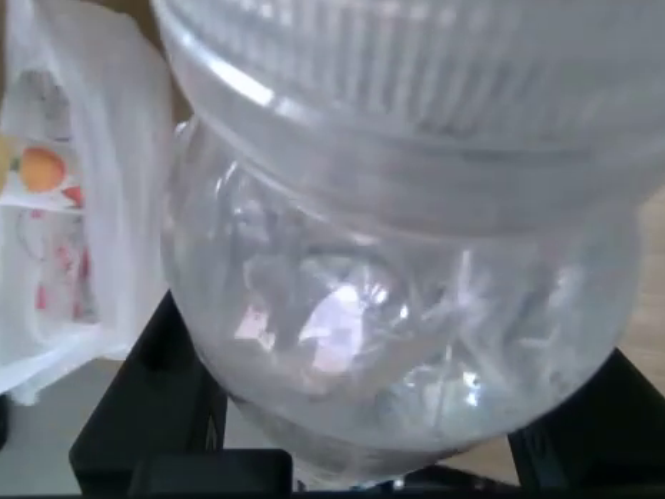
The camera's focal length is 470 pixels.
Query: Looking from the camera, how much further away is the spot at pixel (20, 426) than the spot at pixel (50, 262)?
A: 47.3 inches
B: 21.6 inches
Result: A
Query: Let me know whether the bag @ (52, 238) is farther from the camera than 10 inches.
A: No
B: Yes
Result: B
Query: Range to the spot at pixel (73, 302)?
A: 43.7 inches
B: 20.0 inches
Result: B
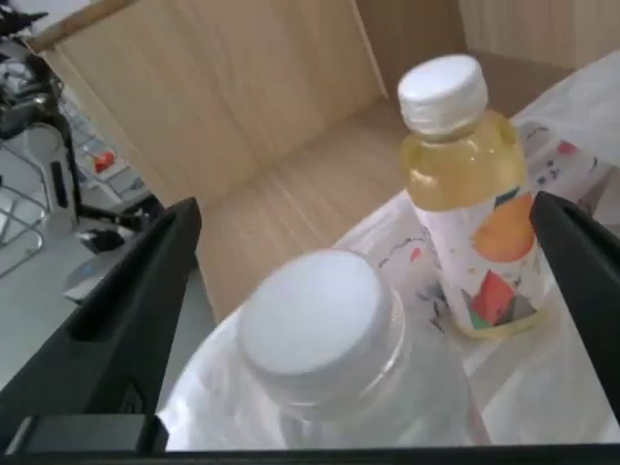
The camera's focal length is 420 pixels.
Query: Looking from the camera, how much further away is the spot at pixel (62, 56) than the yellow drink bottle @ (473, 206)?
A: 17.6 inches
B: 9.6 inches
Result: B
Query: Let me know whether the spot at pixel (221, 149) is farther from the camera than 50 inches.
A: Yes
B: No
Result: B
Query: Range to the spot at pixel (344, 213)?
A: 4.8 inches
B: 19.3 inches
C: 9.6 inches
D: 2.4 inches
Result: B
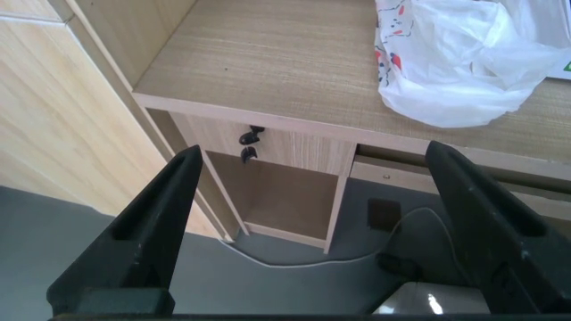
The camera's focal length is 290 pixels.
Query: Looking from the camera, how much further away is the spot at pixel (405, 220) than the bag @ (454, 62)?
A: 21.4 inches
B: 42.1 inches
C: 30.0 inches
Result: C
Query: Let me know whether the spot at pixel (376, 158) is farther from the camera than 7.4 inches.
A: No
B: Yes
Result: B
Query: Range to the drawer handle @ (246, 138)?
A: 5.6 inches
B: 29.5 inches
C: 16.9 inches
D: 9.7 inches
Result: C
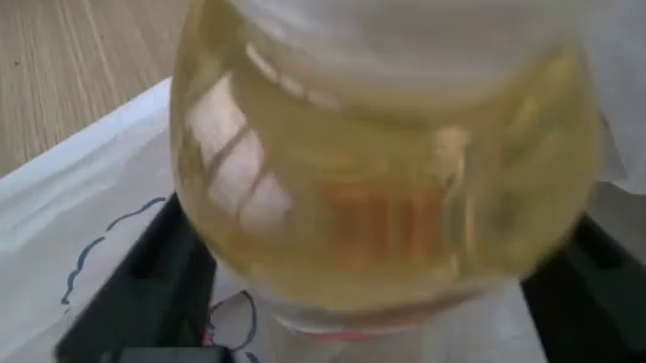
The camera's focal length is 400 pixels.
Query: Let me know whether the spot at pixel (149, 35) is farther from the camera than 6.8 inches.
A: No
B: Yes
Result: B
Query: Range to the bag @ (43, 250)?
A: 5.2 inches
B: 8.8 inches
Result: B
